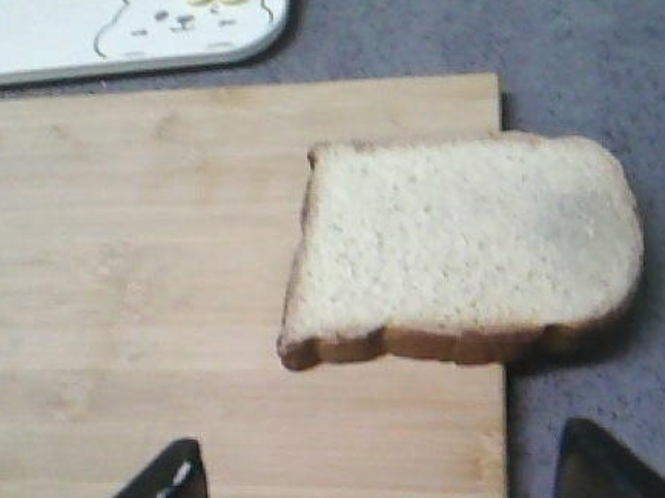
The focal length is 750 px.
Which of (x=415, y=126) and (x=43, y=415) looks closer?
(x=43, y=415)

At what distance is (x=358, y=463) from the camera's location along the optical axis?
0.266 meters

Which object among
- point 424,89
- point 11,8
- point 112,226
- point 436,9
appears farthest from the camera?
point 11,8

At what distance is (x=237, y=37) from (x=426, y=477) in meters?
0.310

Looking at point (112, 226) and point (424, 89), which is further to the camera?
point (424, 89)

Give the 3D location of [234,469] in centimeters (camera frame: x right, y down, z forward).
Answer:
(-3.5, 8.0, 27.3)

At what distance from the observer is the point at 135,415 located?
296 millimetres

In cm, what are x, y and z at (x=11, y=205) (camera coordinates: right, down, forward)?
(-15.9, -2.1, 38.9)

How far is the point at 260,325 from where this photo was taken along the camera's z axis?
1.033 ft

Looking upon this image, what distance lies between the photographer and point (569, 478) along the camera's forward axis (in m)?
0.103

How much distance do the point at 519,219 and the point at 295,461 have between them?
0.426ft

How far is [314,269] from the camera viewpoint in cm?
30.6

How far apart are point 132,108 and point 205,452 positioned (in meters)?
0.345

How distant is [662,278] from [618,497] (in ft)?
0.807

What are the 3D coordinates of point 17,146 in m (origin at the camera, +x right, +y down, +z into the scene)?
(-0.167, -0.054, 0.418)

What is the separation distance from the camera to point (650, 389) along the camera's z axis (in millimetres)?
278

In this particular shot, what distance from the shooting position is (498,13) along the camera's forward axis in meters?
0.450

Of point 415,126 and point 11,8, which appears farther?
point 11,8

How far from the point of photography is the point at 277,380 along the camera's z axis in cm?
29.6

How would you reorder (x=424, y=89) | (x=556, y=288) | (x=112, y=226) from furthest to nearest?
(x=424, y=89) → (x=112, y=226) → (x=556, y=288)

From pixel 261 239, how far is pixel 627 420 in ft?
0.566

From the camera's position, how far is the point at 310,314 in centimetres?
29.1

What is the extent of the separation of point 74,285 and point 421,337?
16.4 cm
